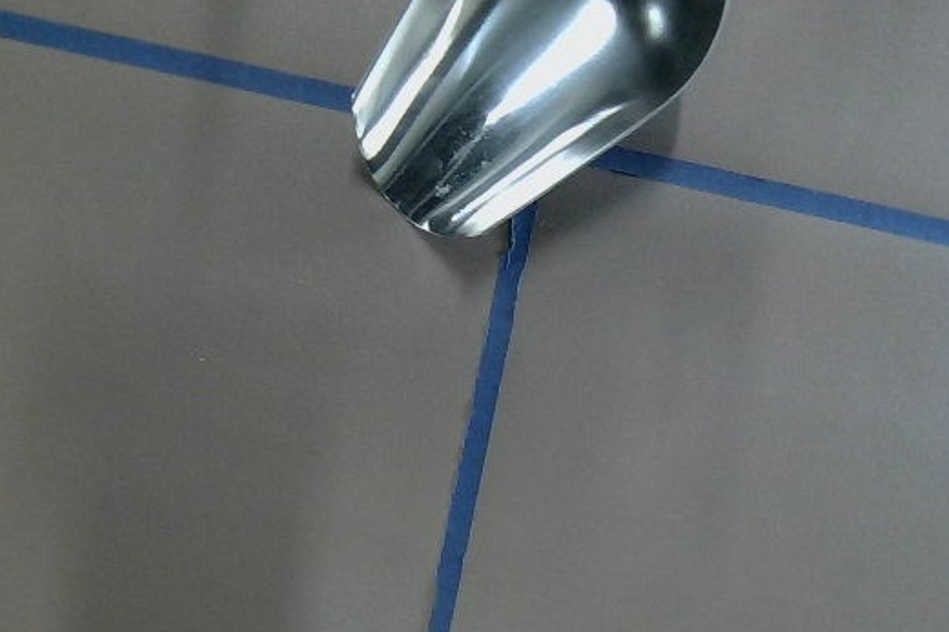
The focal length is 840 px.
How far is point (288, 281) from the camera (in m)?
0.33
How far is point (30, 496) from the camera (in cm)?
33.4
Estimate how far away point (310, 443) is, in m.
0.34
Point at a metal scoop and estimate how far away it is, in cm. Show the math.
Position in the image: (492, 95)
Opposite edges: (354, 115), (653, 115)
Size in pixels = 653 - 354 = 299 px
True size ~ 11.1 cm
Depth = focal length * true size / size in pixels = 840 * 11.1 / 299 = 31.2 cm
